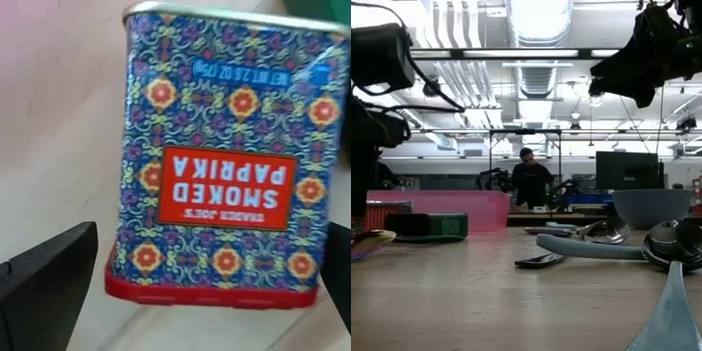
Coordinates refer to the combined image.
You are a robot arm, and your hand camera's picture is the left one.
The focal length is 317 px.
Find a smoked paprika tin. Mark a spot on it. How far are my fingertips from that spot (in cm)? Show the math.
Where the fingertips would meet: pixel (206, 233), depth ≈ 11.0 cm
Smoked paprika tin: pixel (223, 155), depth ≈ 8.2 cm
Ahead = object depth - fingertip depth = 8.2 - 11.0 = -2.8 cm
Right of the fingertips ≈ 0.2 cm
Down from the fingertips ≈ -2.5 cm
Distance = √(ahead² + right² + down²) = √((-2.8)² + 0.2² + (-2.5)²) = 3.8 cm
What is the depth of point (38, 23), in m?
0.119
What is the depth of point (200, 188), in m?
0.082
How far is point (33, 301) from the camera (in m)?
0.069
